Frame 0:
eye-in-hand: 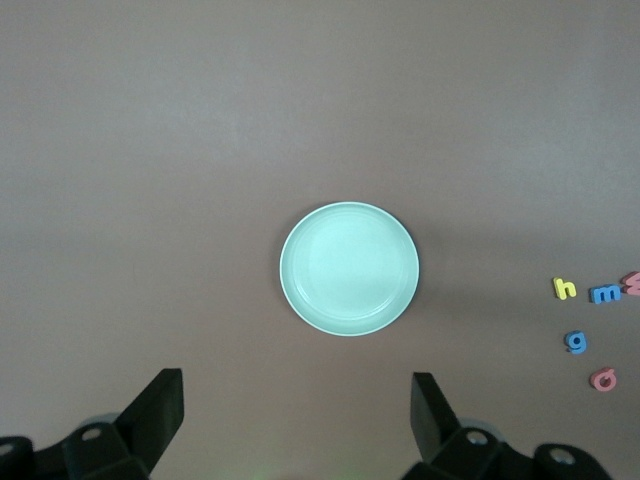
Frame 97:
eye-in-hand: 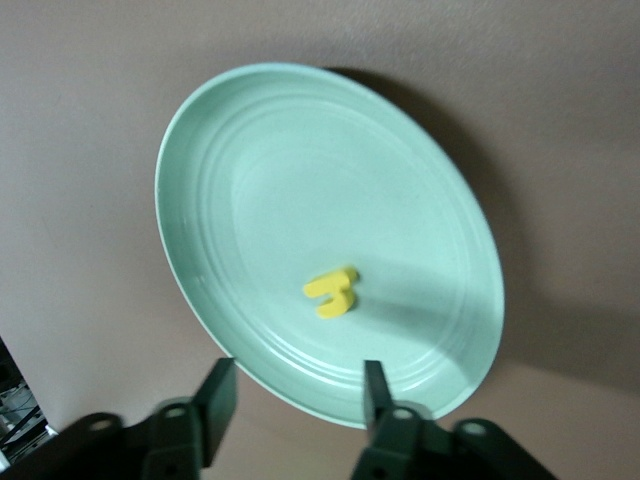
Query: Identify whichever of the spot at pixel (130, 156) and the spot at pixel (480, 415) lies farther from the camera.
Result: The spot at pixel (130, 156), I'd say.
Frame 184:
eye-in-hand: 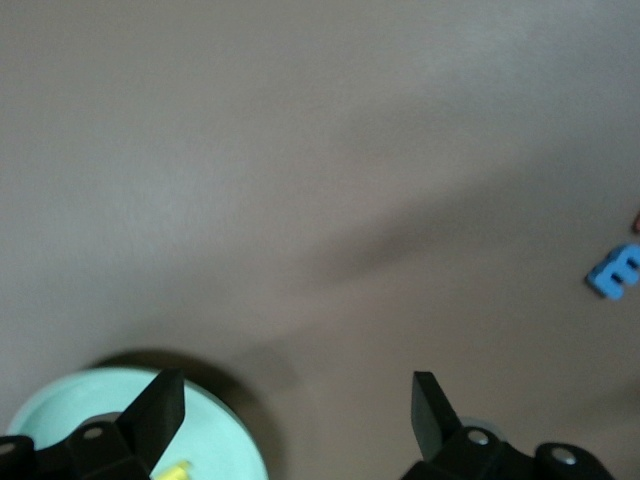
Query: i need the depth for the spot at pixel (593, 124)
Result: I'd say 9.8 in.
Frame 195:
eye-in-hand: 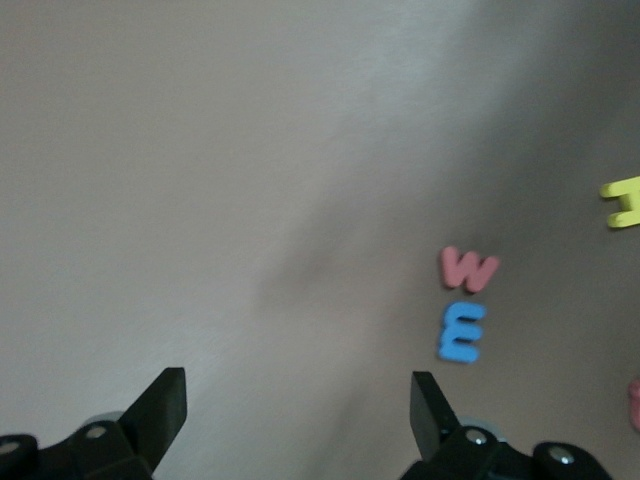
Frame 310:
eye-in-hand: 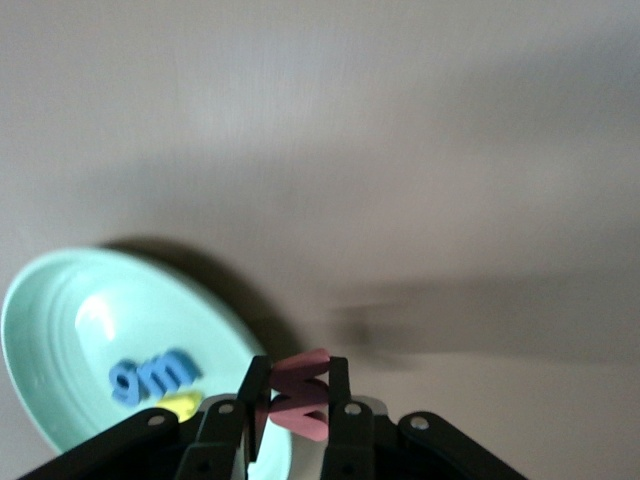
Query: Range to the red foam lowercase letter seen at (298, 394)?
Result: Looks like 5.8 in.
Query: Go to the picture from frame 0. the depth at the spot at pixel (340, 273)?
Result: Somewhere near 22.8 in.
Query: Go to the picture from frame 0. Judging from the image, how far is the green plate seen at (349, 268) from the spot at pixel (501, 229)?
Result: It comes to 9.0 in.
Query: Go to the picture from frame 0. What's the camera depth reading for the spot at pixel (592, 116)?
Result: 20.6 in.
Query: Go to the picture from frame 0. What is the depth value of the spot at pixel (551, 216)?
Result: Roughly 21.7 in from the viewpoint.
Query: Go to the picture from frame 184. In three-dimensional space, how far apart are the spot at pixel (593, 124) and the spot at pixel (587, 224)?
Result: Roughly 2.6 in in a straight line.
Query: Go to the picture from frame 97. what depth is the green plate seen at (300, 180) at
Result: Maybe 7.8 in.
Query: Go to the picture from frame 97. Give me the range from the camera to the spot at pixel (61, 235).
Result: That's 15.0 in.
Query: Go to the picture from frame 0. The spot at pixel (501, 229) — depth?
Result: Estimated at 22.0 in.
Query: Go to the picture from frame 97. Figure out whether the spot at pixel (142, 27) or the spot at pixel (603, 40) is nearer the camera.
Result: The spot at pixel (603, 40) is the nearer one.
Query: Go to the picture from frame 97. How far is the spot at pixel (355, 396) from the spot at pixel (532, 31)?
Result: I get 7.8 in.
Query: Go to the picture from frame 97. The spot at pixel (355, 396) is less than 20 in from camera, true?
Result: Yes.
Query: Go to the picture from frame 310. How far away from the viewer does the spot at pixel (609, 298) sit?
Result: 6.2 in or so.
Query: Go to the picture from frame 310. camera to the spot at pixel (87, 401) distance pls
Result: Estimated at 10.8 in.
